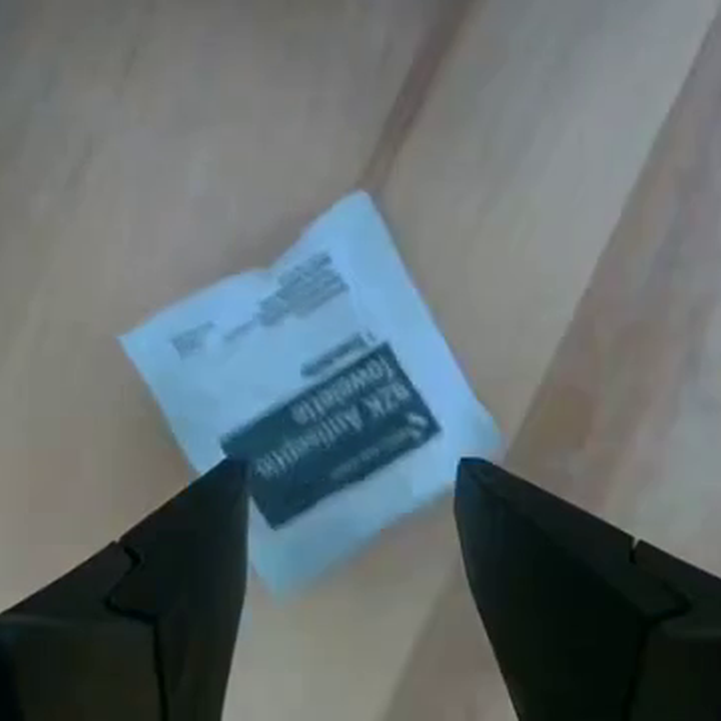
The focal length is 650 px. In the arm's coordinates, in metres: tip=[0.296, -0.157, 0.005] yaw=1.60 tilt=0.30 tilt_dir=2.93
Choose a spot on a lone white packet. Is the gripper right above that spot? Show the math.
Lone white packet: at (311, 417)
Going straight down, the gripper lands at: (337, 465)
Offset right in the picture ≈ -0.005 m
Offset up in the picture ≈ 0.009 m
Picture right, in the arm's axes = (cos(yaw), sin(yaw)) = (cos(1.60), sin(1.60)) = (-0.029, 1.000)
Picture up, in the arm's axes = (-sin(yaw), cos(yaw)) = (-1.000, -0.029)
Move = offset right × picture right + offset up × picture up = -0.005 × (-0.029, 1.000) + 0.009 × (-1.000, -0.029) = (-0.009, -0.005) m
Goal = tip + move = (0.296, -0.157) + (-0.009, -0.005) = (0.287, -0.162) m
Distance to move = √((-0.009)² + (-0.005)²) = 0.010 m
Lined up (within 0.02 m)? 0.010 < 0.02, so yes
